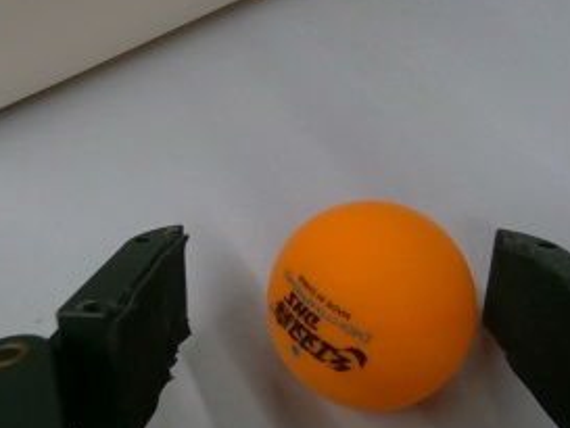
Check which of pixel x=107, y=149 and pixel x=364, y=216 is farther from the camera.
pixel x=107, y=149
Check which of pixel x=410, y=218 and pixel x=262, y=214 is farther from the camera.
pixel x=262, y=214
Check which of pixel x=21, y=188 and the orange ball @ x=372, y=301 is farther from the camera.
pixel x=21, y=188
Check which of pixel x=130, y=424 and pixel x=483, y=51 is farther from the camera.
pixel x=483, y=51
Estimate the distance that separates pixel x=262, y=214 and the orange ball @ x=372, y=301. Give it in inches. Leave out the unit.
2.3
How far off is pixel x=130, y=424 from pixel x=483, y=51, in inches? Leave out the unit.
6.1
